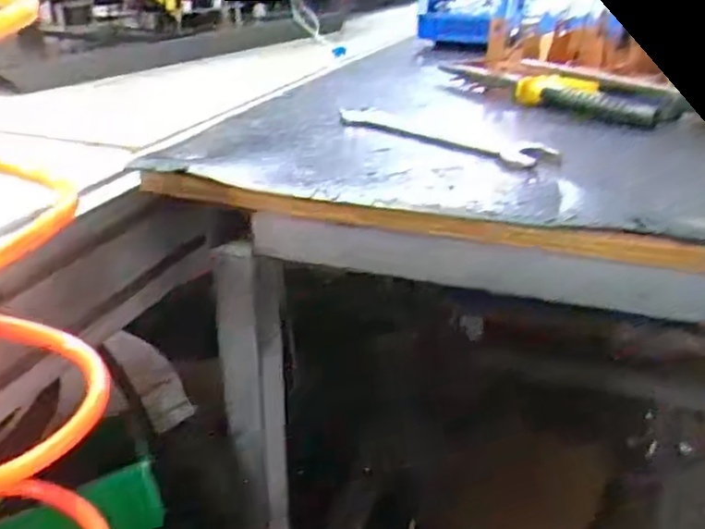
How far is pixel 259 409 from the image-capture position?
1.431ft

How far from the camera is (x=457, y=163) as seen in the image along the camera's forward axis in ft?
1.287

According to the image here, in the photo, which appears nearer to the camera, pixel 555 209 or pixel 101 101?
pixel 555 209

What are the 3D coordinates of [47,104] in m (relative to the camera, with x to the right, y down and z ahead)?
(-0.274, -0.144, 0.614)

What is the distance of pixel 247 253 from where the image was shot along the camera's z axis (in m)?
0.397

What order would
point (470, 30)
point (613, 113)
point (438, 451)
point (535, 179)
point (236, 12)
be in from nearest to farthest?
point (535, 179) < point (613, 113) < point (470, 30) < point (236, 12) < point (438, 451)

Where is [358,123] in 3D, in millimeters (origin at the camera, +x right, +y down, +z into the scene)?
(5, -99, 478)

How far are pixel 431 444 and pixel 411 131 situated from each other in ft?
2.159

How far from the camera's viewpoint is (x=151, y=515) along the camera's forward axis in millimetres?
667

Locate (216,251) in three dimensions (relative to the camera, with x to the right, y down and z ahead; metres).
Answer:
(-0.081, -0.008, 0.410)

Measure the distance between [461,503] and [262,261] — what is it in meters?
0.674

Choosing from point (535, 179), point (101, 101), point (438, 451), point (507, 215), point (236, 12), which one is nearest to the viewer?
point (507, 215)

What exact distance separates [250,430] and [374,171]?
0.607 feet

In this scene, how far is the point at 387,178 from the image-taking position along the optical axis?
37.1 centimetres

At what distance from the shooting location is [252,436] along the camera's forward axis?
441mm

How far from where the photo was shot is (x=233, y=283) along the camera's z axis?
407mm

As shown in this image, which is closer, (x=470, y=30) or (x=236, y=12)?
(x=470, y=30)

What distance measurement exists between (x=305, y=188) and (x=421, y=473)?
0.754 m

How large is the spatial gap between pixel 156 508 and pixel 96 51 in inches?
18.44

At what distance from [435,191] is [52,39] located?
1.725 ft

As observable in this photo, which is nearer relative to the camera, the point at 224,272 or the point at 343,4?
the point at 224,272

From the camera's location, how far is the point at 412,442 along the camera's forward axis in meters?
1.017

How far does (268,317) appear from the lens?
426 millimetres
